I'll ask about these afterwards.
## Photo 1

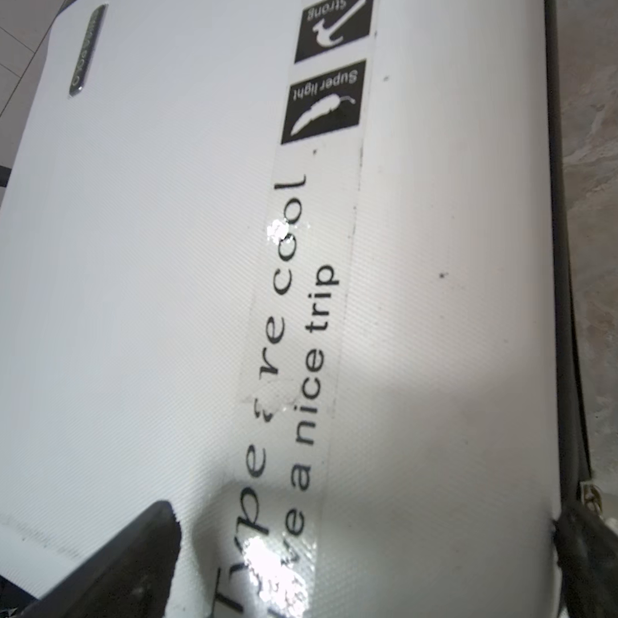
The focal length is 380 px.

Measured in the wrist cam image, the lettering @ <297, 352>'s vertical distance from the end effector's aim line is 38 millimetres up.
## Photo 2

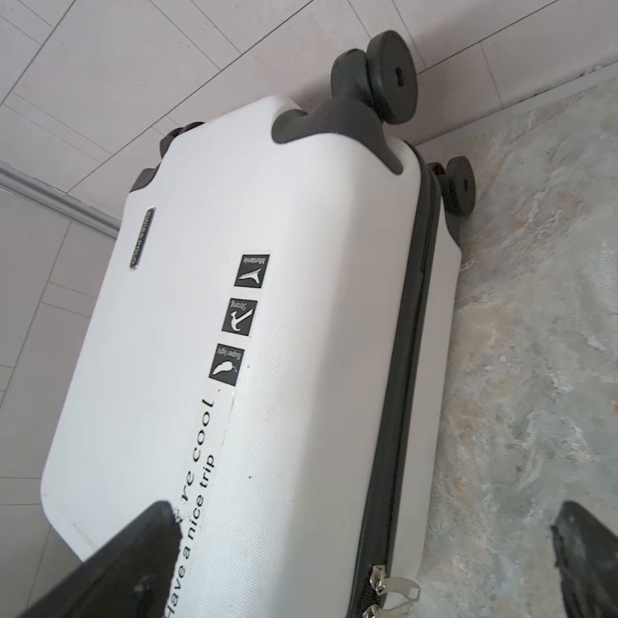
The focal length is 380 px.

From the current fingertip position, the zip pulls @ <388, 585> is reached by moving 23 millimetres to the right, 178 millimetres down and 85 millimetres forward.
